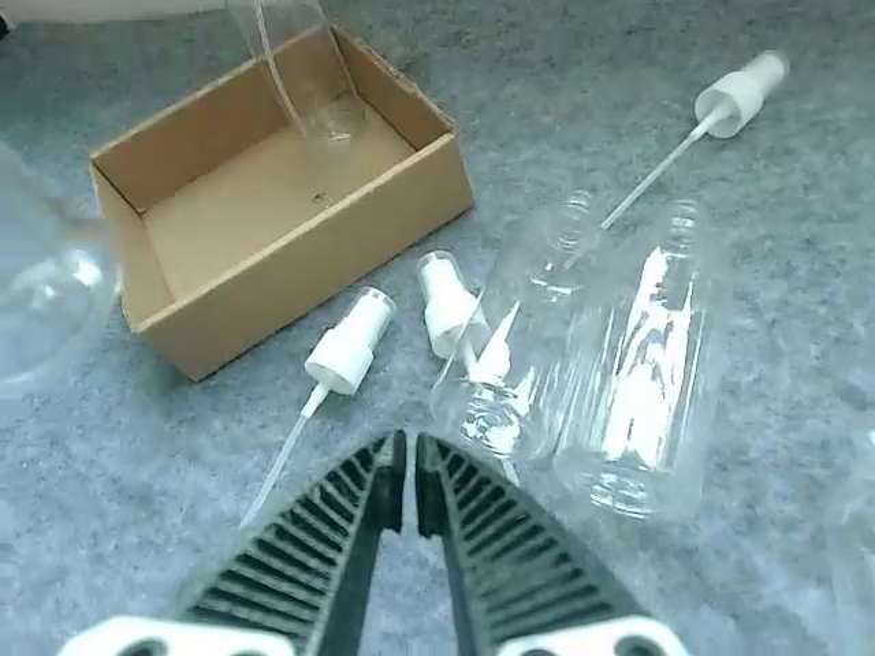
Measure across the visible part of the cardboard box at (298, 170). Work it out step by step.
Physical span ≈ 15.7 cm
Opposite edges: (123, 280), (421, 94)
Span in pixels = √((421 − 123)² + (280 − 94)²) = 351 px
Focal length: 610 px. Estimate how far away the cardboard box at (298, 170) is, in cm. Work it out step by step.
Distance from the camera = focal length × physical span / span in pixels = 610 × 15.7 / 351 = 27.3 cm
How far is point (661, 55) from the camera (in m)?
0.316
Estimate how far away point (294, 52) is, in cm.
32.0
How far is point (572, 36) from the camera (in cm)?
34.5
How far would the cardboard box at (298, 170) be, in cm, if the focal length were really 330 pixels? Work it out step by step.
Distance from the camera = focal length × physical span / span in pixels = 330 × 15.7 / 351 = 14.8 cm
